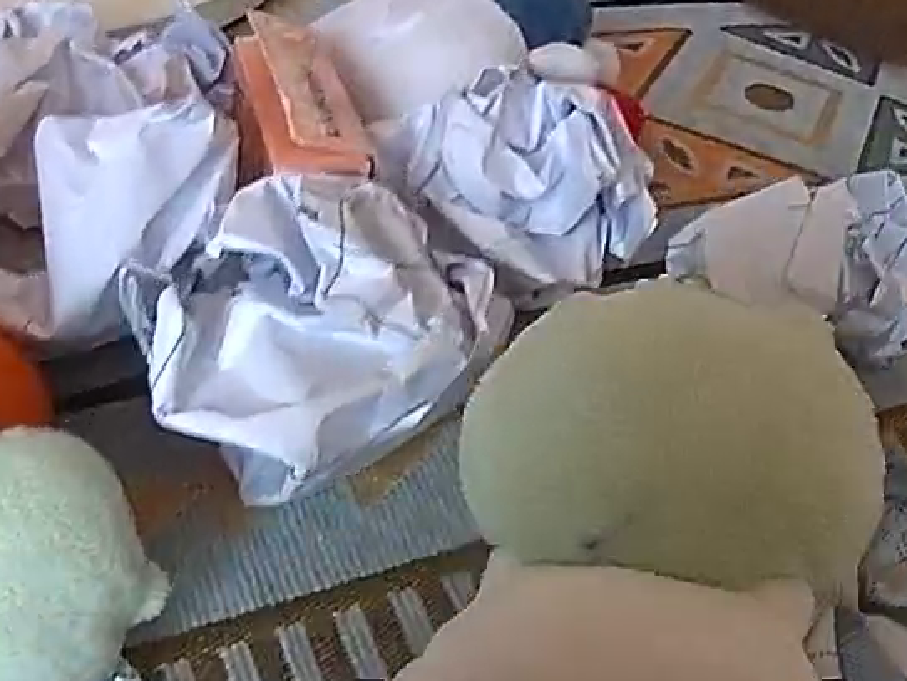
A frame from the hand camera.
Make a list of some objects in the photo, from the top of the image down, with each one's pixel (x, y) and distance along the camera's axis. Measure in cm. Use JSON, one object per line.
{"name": "orange small box", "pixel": [295, 112], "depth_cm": 18.4}
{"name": "crumpled white paper", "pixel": [543, 181], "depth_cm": 20.3}
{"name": "crumpled white paper", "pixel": [318, 328], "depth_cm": 16.1}

